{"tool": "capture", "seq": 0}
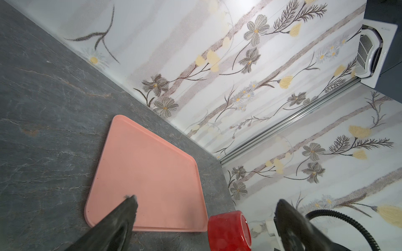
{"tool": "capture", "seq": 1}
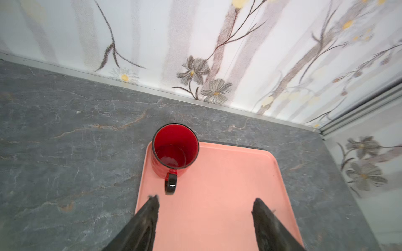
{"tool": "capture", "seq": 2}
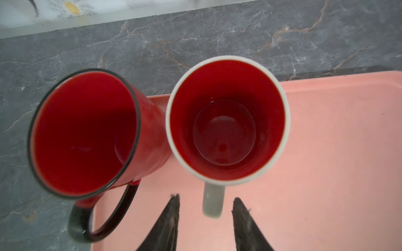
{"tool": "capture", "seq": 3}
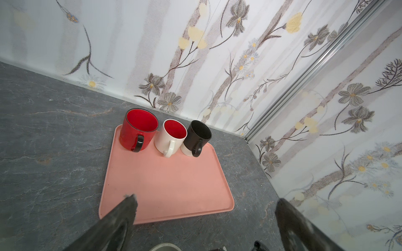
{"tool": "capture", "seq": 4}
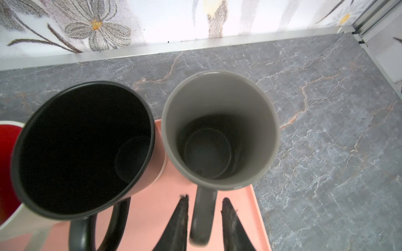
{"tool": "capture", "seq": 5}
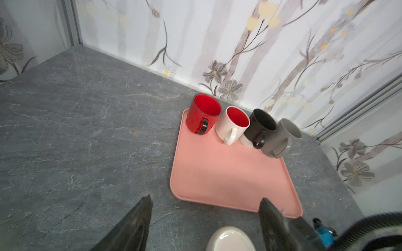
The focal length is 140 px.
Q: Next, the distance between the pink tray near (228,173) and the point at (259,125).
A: 15.8 centimetres
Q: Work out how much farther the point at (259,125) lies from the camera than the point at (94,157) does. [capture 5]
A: 12.6 centimetres
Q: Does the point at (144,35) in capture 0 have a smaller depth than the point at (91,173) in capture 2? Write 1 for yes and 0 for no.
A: 0
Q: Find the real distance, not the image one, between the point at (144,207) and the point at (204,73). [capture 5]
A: 55.7 centimetres
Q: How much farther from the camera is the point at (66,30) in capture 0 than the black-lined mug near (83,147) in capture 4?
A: 26.9 centimetres
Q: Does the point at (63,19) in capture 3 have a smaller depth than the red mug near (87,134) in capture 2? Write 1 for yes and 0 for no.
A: 0
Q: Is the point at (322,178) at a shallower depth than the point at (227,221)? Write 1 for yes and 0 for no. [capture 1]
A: 0
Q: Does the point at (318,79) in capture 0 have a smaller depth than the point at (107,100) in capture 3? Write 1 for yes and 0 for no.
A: 0
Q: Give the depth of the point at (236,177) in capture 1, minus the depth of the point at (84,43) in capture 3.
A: -6.4 centimetres
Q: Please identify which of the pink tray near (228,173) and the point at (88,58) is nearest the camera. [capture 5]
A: The pink tray near (228,173)
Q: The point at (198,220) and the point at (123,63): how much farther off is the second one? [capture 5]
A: 21.2 centimetres
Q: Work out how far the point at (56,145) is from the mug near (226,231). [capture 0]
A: 38.2 centimetres
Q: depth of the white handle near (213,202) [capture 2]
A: 10.2 centimetres
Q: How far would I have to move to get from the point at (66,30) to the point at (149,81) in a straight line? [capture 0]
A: 25.0 centimetres
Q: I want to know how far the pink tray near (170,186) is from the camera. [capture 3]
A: 39.2 centimetres
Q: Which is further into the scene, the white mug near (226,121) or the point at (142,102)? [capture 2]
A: The white mug near (226,121)
